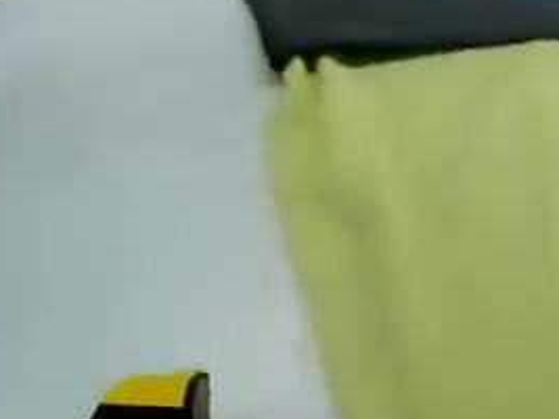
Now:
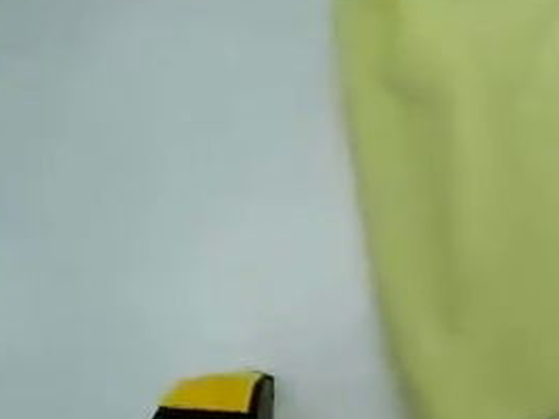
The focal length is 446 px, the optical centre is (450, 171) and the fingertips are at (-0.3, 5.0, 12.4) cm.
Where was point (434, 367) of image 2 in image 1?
out of view
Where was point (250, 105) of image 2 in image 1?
[198, 237]
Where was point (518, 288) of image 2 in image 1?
[474, 380]
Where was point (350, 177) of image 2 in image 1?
[298, 297]
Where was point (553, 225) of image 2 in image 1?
[501, 312]
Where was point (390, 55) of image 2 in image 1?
[321, 167]
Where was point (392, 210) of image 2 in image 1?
[341, 325]
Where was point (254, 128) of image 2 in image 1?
[204, 259]
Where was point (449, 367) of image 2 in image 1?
out of view
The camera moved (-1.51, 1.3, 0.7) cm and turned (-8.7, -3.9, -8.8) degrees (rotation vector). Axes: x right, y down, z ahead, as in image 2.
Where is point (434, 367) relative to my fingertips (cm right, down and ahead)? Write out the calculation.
Match in image 1: out of view, so can't triangulate
Depth ≈ 13.2 cm
Right of the camera ≈ -0.5 cm
Down from the camera ≈ 6.2 cm
From the fingertips = (right, down, depth) - fingertips = (-0.5, 6.2, 13.2) - (-0.3, 5.0, 12.4) = (-0.2, 1.2, 0.8) cm
Between the fingers? maybe
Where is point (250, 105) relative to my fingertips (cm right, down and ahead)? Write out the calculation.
Match in image 1: (198, 237)
Lens distortion: too large to triangulate
Depth ≈ 16.8 cm
Right of the camera ≈ -8.2 cm
Down from the camera ≈ -2.7 cm
From the fingertips = (right, down, depth) - fingertips = (-8.2, -2.7, 16.8) - (-0.3, 5.0, 12.4) = (-7.9, -7.7, 4.4) cm
Between the fingers? no
